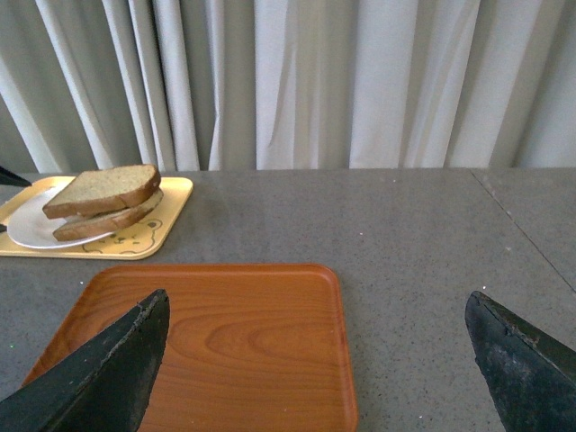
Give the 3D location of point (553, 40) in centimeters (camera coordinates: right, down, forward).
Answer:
(44.2, -29.9, 59.3)

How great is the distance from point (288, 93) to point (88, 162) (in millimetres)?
445

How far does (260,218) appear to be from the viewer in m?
0.566

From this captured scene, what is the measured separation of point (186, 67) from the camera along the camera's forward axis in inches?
23.69

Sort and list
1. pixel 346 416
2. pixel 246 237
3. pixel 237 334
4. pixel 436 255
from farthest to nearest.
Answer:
1. pixel 246 237
2. pixel 436 255
3. pixel 237 334
4. pixel 346 416

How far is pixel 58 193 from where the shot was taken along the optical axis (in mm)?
514

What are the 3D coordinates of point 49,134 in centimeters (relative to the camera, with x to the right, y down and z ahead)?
(-46.3, -16.5, 68.6)

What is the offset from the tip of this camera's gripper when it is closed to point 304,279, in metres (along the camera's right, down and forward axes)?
(0.012, 0.051, 0.345)

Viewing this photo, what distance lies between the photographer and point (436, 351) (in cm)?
36.1

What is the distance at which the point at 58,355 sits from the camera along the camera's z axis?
0.362 meters

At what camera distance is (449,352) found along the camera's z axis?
0.360 m

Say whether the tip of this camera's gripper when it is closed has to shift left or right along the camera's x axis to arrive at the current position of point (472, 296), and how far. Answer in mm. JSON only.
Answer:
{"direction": "right", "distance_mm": 43}

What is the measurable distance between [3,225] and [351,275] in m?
0.524

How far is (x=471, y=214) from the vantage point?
0.565 meters

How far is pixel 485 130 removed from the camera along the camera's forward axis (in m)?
0.642

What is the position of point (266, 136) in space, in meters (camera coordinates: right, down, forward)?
(-0.039, -0.154, 0.657)

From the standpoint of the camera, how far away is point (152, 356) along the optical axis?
0.290ft

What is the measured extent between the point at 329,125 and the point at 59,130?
52.9 cm

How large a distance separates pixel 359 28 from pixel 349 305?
1.433 feet

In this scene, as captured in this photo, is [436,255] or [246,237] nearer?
[436,255]

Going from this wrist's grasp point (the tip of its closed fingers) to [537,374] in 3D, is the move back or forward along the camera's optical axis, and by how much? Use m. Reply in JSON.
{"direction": "back", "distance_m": 0.026}

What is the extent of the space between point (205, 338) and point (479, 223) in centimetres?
43.0

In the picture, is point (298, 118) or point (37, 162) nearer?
point (298, 118)

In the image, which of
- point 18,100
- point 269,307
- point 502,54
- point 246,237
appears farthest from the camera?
point 18,100

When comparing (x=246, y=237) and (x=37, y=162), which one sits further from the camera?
(x=37, y=162)

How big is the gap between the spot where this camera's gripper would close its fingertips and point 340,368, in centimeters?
27.5
